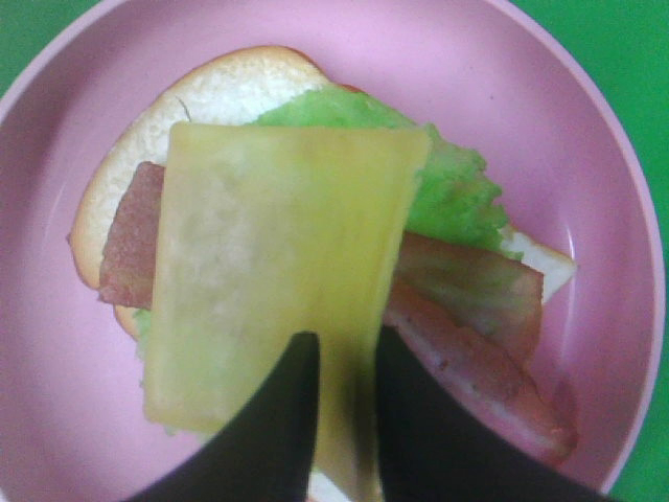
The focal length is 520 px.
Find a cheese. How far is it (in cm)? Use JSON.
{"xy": [272, 272], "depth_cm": 12.4}
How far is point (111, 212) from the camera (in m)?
0.150
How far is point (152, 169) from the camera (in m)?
0.149
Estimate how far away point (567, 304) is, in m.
0.178
